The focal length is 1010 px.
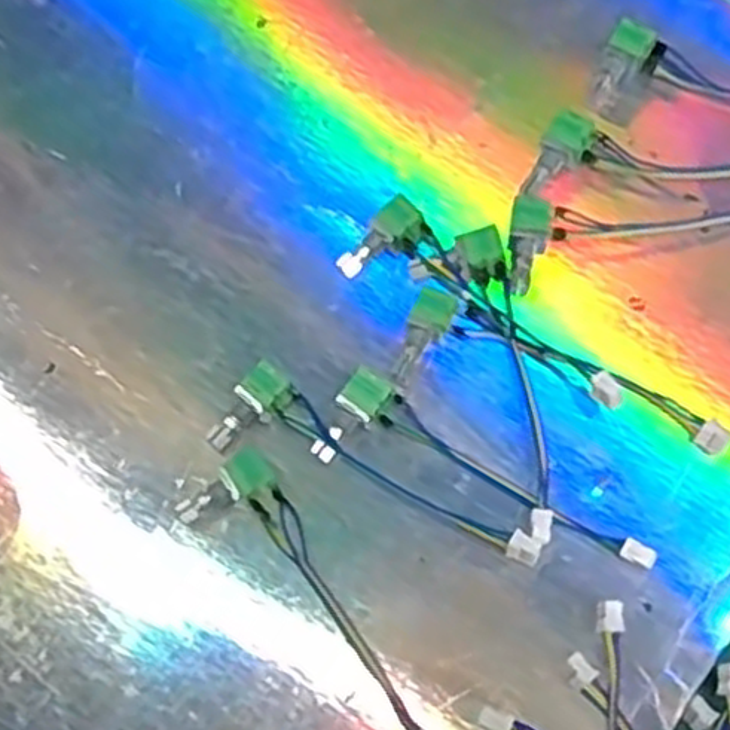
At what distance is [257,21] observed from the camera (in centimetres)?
33.9

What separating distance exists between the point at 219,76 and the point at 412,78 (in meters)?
0.062

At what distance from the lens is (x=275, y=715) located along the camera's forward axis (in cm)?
25.0

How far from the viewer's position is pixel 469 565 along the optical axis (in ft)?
0.848

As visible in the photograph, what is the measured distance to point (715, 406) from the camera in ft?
0.878

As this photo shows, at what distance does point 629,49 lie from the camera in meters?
0.310

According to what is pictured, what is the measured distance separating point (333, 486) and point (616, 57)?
0.508 feet

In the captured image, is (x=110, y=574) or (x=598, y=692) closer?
(x=598, y=692)

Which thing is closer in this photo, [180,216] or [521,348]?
[521,348]

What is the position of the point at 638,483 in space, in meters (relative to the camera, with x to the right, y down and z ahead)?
(0.072, 0.031, 0.260)

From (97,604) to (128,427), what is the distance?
0.051 m

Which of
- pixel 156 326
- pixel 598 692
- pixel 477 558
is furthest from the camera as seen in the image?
pixel 156 326

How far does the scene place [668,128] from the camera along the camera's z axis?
0.305 m

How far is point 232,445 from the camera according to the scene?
0.281m

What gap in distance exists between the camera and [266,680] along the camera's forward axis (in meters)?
0.254

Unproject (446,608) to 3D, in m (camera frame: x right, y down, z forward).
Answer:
(0.021, 0.063, 0.255)

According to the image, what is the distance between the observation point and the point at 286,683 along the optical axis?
0.253m

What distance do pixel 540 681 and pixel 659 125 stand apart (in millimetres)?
168

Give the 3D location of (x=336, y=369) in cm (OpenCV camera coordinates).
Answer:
(-0.8, 0.1, 28.8)

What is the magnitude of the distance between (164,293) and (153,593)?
89 millimetres

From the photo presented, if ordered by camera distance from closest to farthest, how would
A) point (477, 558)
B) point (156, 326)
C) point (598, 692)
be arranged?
point (598, 692), point (477, 558), point (156, 326)

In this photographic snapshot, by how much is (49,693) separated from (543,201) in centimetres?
19.3

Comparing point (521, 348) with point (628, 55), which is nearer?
point (521, 348)
